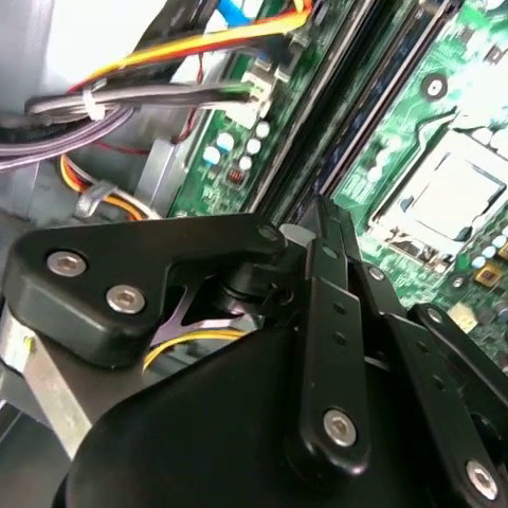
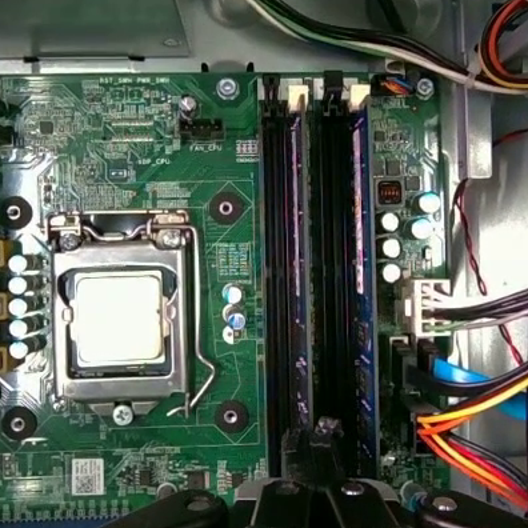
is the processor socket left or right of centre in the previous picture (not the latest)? Right
